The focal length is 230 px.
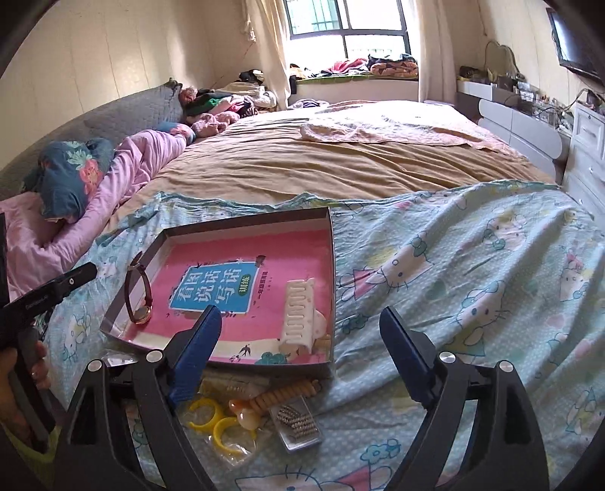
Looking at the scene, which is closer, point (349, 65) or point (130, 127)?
point (130, 127)

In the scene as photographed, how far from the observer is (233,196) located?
0.51m

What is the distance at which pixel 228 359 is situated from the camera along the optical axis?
210 mm

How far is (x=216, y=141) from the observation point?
1108 millimetres

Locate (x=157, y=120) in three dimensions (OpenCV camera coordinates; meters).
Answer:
(-1.171, -1.048, 1.417)

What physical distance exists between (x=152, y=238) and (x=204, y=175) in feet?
1.11

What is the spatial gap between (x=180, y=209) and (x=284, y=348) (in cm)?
48.5

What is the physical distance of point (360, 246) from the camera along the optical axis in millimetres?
297

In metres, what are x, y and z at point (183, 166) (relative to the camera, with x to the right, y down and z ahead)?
(-0.491, -0.346, 0.849)

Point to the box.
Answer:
[332, 264]

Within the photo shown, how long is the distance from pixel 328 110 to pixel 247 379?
4.467ft

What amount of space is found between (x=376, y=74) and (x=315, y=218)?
8.702 feet

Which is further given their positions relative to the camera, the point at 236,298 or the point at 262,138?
the point at 262,138

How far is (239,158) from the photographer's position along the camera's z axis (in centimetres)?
73.9

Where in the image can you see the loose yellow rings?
(213, 422)

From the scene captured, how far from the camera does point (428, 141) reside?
0.58 meters

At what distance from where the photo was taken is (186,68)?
1772mm

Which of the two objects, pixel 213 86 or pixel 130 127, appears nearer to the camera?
pixel 130 127

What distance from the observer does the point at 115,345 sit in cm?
23.1
